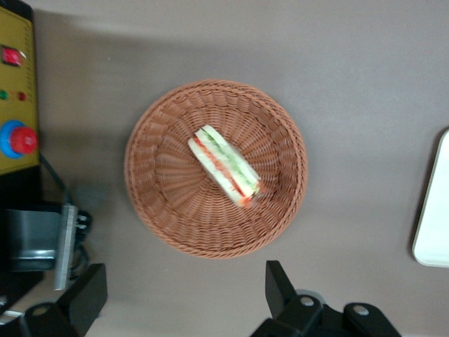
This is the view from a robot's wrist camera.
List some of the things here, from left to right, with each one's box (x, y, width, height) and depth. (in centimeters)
1. yellow control box: [0, 7, 39, 169]; 41.0 cm
2. brown wicker basket: [125, 80, 182, 178]; 48.8 cm
3. wrapped sandwich: [188, 125, 75, 82]; 37.3 cm

